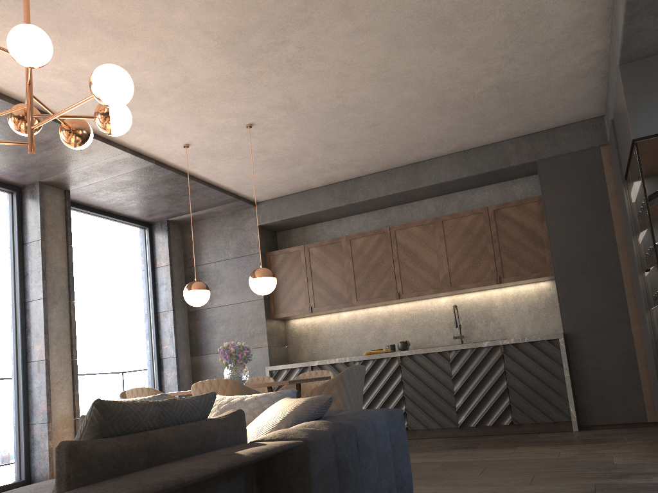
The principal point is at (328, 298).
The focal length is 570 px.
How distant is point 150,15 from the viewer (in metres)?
3.46

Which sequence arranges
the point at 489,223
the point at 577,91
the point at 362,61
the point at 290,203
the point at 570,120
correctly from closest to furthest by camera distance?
the point at 362,61 → the point at 577,91 → the point at 570,120 → the point at 489,223 → the point at 290,203

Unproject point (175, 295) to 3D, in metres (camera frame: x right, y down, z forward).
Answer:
(-2.01, -0.04, 7.42)

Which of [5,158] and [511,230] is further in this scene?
[511,230]

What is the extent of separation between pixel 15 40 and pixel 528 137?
4.90 metres

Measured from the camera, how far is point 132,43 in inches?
146

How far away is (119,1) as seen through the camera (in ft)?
10.9

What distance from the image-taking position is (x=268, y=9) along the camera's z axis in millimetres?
3514

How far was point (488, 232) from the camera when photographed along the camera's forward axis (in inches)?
243

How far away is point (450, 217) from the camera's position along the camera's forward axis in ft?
20.9

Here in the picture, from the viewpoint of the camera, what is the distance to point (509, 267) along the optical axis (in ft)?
19.9

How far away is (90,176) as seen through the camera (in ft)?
18.9

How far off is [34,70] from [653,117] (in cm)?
429

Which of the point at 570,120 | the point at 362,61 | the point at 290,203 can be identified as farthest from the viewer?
the point at 290,203

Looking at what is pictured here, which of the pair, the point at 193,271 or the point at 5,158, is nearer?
the point at 5,158

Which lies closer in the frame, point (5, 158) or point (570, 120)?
point (5, 158)

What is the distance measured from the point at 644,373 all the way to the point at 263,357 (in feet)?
13.6

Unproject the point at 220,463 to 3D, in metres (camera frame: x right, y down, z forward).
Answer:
(-0.30, 0.45, 1.55)

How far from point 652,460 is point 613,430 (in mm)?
1598

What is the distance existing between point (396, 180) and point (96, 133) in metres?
3.21

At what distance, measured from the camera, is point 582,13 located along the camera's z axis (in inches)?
154

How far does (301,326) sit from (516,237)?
291 cm

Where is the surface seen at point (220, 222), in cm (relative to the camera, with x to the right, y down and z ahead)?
(-143, -101, 749)
